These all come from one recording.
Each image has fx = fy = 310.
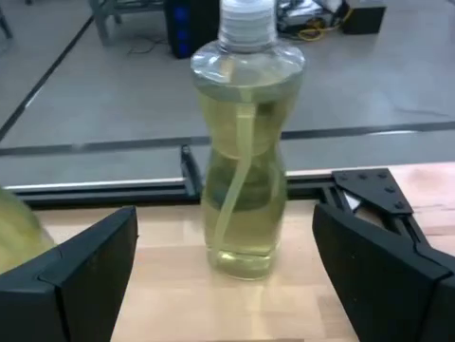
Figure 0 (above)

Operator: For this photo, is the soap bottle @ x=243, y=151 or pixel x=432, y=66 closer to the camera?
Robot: soap bottle @ x=243, y=151
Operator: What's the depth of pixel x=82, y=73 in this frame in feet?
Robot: 7.8
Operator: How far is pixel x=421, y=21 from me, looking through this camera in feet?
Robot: 9.0
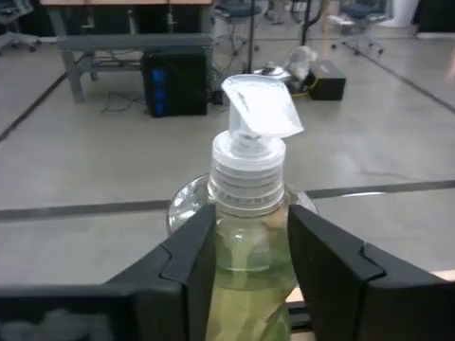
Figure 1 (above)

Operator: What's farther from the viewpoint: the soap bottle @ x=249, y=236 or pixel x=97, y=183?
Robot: pixel x=97, y=183
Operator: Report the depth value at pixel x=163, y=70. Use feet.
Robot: 7.4
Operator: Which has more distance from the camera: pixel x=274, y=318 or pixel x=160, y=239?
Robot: pixel x=160, y=239
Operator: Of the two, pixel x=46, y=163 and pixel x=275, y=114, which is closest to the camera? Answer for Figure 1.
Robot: pixel x=275, y=114
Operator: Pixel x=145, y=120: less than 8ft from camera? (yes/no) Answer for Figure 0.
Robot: Yes.
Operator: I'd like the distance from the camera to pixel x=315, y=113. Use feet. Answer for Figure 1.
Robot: 8.4
